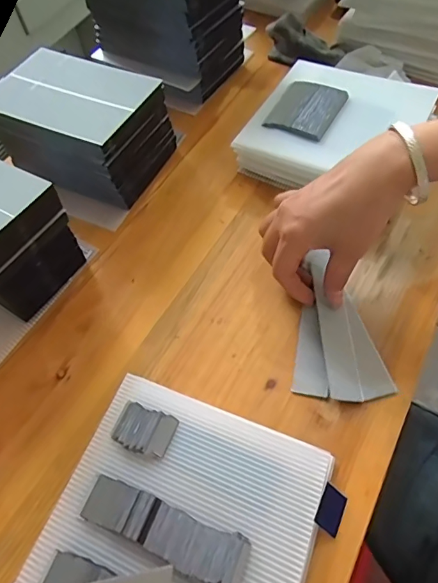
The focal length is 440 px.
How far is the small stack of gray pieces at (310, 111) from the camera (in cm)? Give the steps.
Edge pixels: (262, 125), (348, 93)
Actual size ≈ 9.5 cm
Size in the image = √((348 - 262)² + (125 - 93)²) = 92 px
Depth = focal length × actual size / size in the image = 440 × 9.5 / 92 = 45.4 cm
